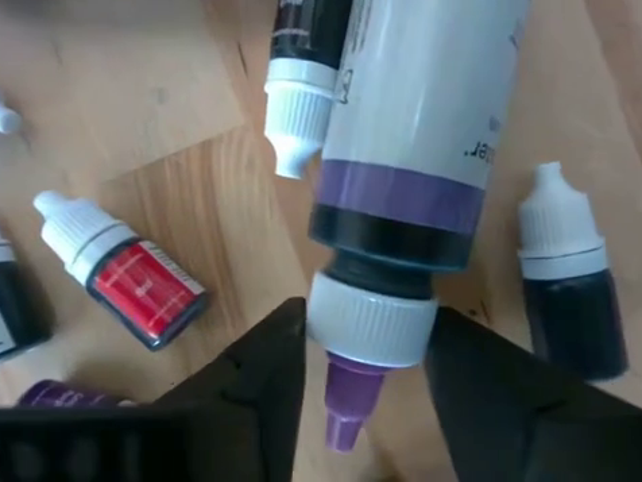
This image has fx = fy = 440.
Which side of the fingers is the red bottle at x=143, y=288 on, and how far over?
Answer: Left by 55 millimeters
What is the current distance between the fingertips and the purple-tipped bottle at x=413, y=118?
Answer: 52 millimeters
